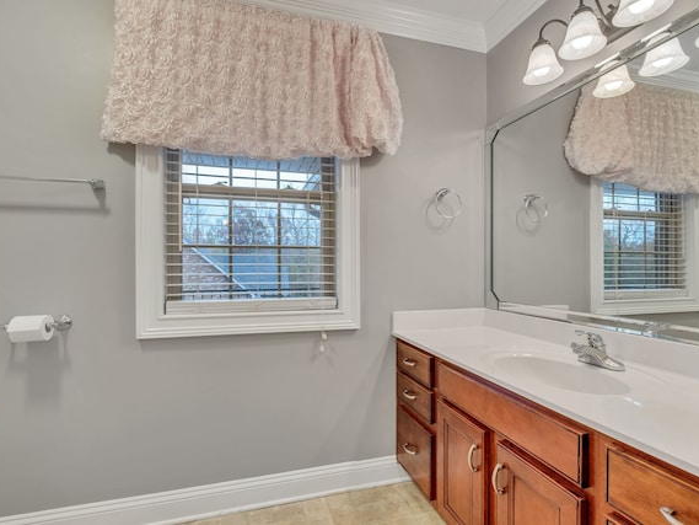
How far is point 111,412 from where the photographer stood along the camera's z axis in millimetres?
1559

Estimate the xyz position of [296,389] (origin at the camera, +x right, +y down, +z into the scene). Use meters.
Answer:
(-0.26, 0.62, 1.79)

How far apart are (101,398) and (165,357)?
1.00 ft

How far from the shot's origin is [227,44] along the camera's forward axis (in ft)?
5.23

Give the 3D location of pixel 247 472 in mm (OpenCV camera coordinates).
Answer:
(-488, 1002, 1728)

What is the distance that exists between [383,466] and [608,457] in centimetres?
125

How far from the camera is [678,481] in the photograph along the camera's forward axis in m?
0.78

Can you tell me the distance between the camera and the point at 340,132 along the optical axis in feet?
5.71

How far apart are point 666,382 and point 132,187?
210 cm

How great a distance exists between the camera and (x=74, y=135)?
4.94 feet

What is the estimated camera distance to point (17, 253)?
1452 mm

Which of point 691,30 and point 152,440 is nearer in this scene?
point 691,30

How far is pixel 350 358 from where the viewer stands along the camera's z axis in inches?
73.3

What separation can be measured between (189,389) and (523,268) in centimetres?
172

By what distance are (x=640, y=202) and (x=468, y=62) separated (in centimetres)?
119

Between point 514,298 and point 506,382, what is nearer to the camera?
point 506,382

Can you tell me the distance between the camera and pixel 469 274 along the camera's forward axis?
6.76 feet

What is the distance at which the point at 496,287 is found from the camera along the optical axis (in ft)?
6.69

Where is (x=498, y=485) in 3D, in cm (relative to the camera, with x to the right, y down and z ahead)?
(49, 73, 122)

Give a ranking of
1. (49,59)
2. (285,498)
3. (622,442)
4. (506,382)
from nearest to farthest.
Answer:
(622,442)
(506,382)
(49,59)
(285,498)

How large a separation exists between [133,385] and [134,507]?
54cm

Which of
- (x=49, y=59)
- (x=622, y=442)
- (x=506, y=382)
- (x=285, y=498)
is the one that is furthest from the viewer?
(x=285, y=498)

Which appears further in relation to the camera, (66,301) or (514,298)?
(514,298)
